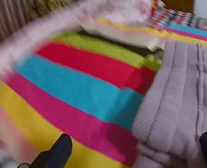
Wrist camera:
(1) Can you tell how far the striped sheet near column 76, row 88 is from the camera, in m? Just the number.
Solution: 0.279
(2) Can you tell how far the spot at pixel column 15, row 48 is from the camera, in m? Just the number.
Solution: 0.607
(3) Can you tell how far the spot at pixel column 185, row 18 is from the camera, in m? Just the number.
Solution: 1.140
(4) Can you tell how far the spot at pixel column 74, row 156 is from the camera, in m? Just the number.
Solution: 0.177
